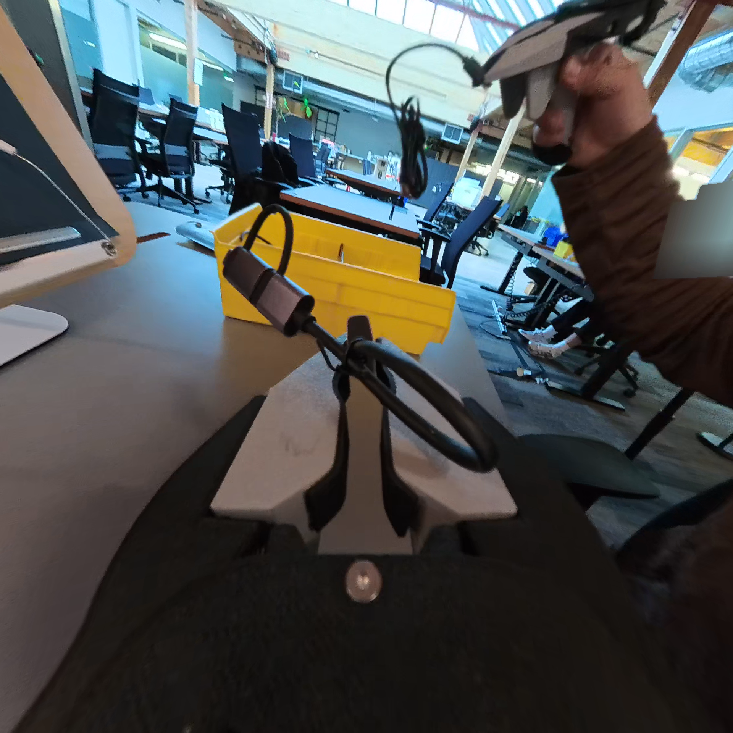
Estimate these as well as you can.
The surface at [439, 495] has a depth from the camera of 3 inches.
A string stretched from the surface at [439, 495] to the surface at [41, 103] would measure 16 inches.
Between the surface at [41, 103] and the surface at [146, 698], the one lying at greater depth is the surface at [41, 103].
